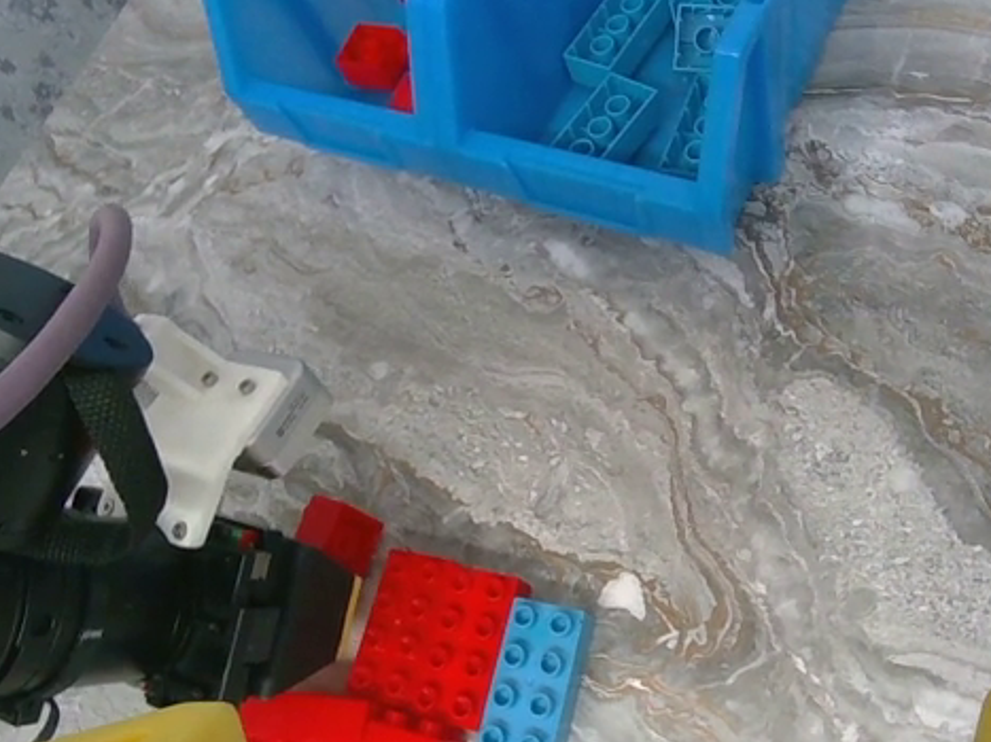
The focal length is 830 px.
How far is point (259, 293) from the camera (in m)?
0.47
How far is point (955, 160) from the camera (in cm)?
40.1
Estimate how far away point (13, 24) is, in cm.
61.6
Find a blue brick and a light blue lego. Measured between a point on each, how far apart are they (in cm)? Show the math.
Blue brick: at (699, 26), depth ≈ 44.4 cm
Light blue lego: at (614, 121), depth ≈ 43.3 cm
Offset across the image ≈ 7.2 cm
Depth offset = 44.4 − 43.3 = 1.1 cm
Distance = √(offset across the image² + depth offset²) = √(7.2² + 1.1²) = 7.3 cm
